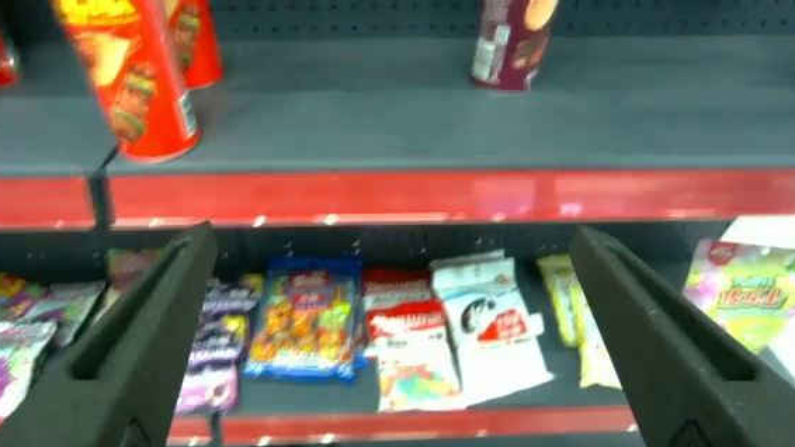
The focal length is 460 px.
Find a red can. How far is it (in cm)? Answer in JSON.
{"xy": [117, 28], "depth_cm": 30.5}
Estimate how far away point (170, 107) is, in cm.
35.2
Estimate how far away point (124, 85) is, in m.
0.33
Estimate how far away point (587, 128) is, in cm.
40.6
